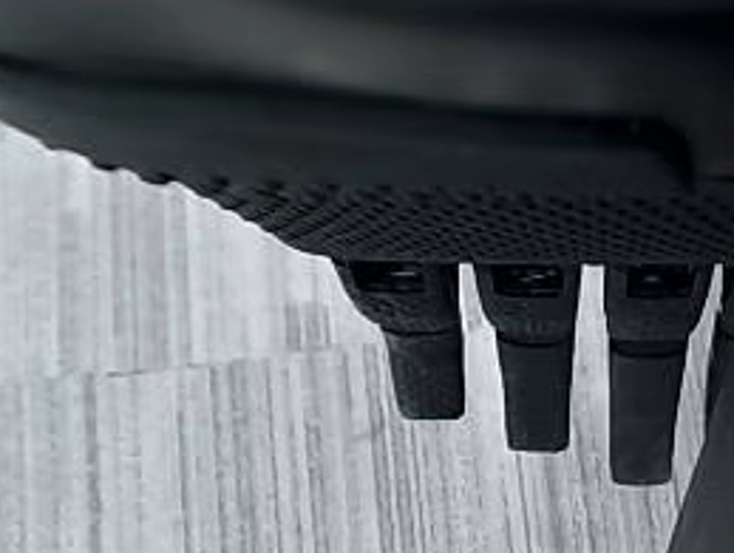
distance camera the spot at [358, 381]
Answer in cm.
73.7 cm.
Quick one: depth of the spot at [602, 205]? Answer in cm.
7.1 cm.
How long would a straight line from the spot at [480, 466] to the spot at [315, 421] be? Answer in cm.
14.1 cm.
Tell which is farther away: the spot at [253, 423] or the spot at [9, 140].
The spot at [9, 140].
